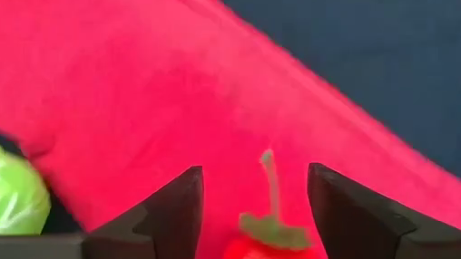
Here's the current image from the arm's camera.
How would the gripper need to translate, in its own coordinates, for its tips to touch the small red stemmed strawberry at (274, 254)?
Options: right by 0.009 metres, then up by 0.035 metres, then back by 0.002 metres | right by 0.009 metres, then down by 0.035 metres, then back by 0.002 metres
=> right by 0.009 metres, then down by 0.035 metres, then back by 0.002 metres
